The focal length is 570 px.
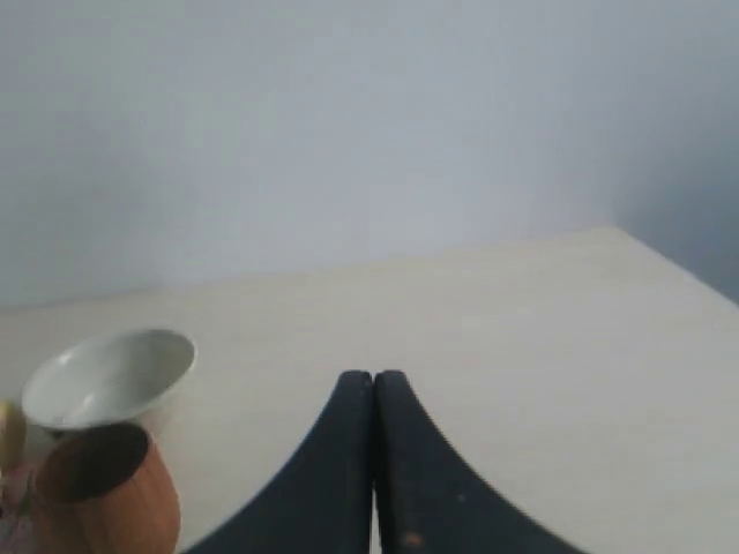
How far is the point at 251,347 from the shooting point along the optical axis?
54.5 centimetres

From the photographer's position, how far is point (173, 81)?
592mm

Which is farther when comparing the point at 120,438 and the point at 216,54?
the point at 216,54

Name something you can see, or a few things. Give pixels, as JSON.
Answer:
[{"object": "brown cup", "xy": [102, 486]}]

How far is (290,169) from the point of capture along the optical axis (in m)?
0.65

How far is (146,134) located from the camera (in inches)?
24.15

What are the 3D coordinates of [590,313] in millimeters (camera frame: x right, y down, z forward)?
(212, 54, 545)

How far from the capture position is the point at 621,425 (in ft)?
1.34

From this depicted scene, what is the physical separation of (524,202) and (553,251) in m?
0.08

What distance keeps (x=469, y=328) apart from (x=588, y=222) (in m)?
0.29

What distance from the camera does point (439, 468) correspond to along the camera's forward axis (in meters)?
0.08

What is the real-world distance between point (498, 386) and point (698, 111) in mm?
459

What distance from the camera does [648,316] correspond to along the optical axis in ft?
1.75

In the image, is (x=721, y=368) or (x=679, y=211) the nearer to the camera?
(x=721, y=368)

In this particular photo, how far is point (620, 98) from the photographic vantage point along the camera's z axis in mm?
665

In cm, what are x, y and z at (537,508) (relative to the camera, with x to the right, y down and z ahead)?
(10.4, 15.5, 35.2)

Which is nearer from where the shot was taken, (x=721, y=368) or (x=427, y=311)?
(x=721, y=368)

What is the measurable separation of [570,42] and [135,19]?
452 mm
